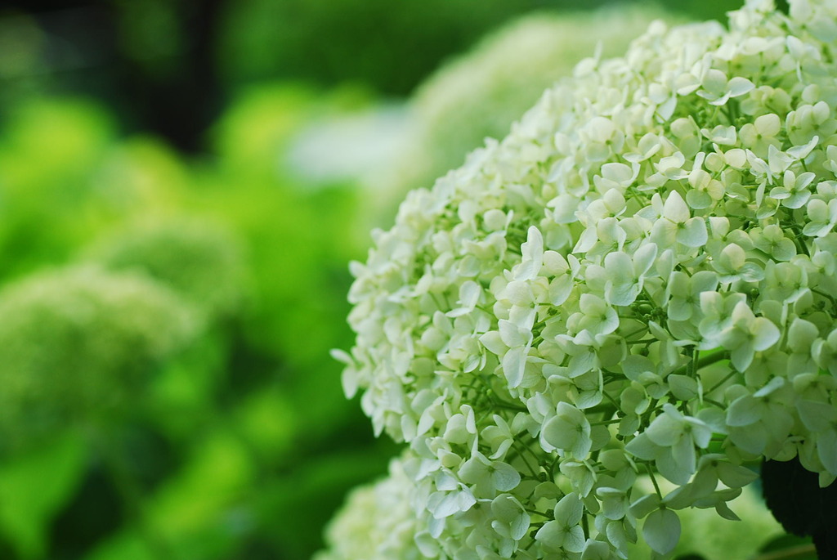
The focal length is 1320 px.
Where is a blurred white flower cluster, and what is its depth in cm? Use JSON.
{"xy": [498, 91], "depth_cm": 55.3}
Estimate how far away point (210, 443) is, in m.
0.561
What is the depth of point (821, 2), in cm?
33.5
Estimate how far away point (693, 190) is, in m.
0.309
